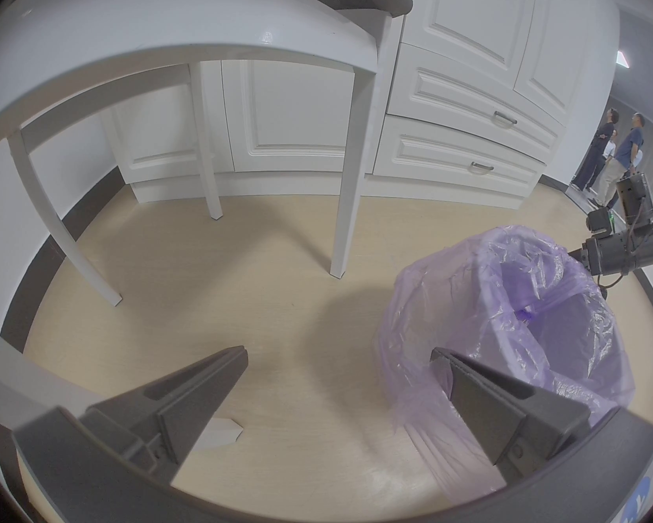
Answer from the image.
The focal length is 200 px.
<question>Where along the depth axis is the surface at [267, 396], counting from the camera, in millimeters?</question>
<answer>In this image, the depth of the surface at [267, 396] is roughly 267 millimeters.</answer>
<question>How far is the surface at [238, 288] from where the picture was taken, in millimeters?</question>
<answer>Measured from the camera, the surface at [238, 288] is 386 millimeters away.</answer>
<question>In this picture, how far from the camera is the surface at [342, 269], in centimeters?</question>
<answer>From the viewpoint of this photo, the surface at [342, 269] is 39.5 centimeters away.</answer>
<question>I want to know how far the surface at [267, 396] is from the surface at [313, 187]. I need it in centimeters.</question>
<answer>The surface at [267, 396] and the surface at [313, 187] sit about 54.4 centimeters from each other.</answer>
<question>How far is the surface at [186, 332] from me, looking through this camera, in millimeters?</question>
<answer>The camera is separated from the surface at [186, 332] by 316 millimeters.</answer>
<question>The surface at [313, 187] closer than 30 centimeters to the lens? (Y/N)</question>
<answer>N</answer>
